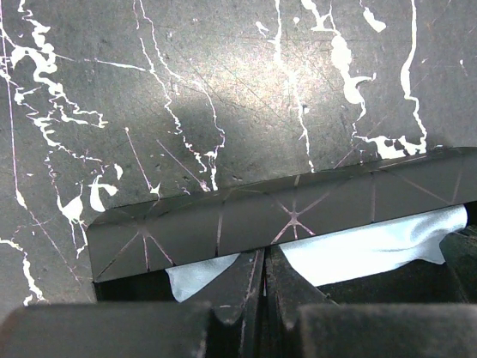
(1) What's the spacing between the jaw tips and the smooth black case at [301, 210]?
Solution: About 3.6 cm
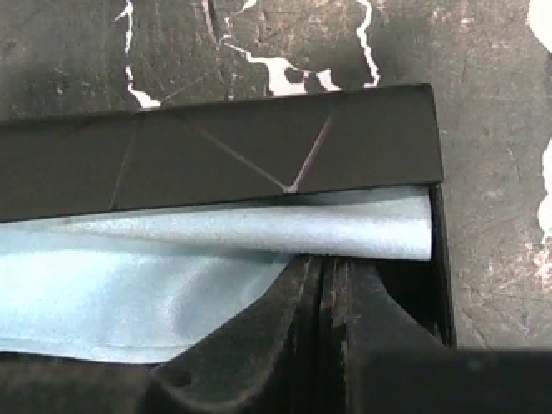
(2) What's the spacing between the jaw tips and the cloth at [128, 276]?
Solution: About 4.5 cm
